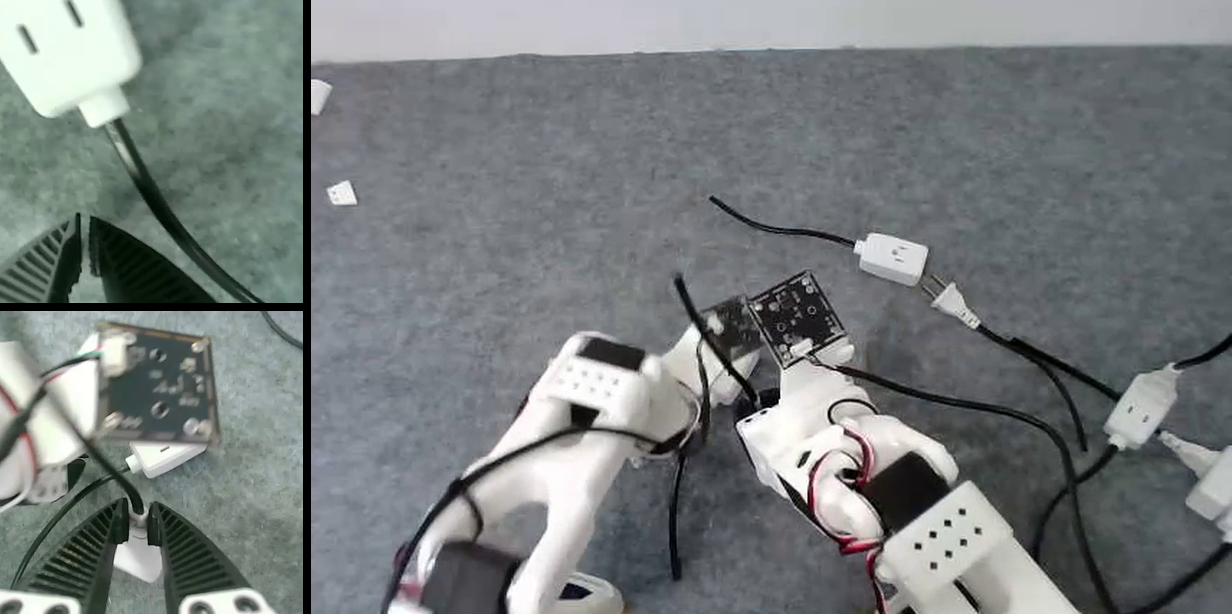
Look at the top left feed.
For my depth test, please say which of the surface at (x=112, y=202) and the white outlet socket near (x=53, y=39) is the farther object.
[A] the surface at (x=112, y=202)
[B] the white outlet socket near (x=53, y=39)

A

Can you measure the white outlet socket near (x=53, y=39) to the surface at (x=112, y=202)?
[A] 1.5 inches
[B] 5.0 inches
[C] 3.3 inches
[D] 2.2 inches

D

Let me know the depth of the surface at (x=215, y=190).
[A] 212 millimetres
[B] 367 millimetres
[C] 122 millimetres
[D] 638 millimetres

C

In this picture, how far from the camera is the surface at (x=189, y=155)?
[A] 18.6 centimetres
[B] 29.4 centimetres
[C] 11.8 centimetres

C

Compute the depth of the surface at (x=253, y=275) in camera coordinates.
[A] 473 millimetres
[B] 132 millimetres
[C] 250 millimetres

B

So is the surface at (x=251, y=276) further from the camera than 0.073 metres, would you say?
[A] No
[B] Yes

B

